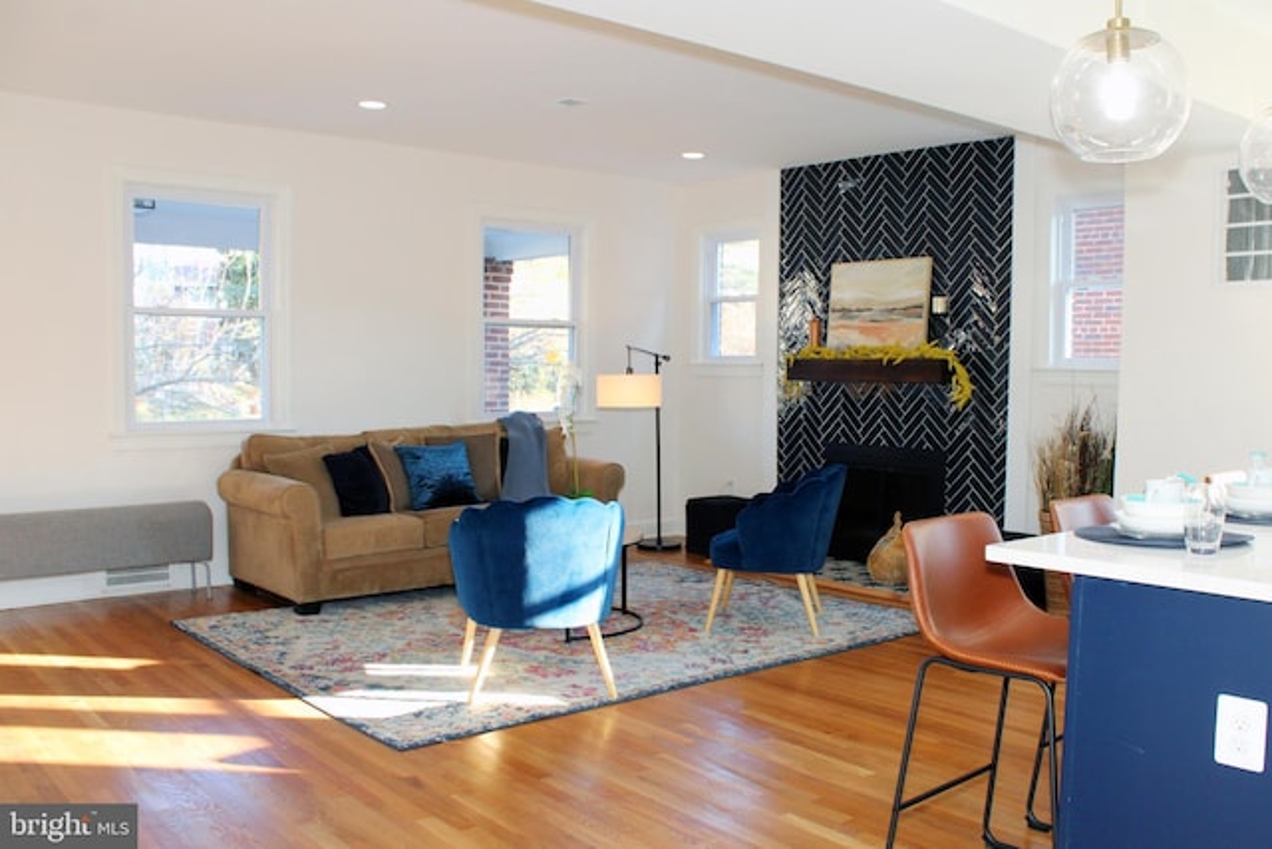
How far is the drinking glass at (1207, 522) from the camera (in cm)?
269.5
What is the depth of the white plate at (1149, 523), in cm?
287.9
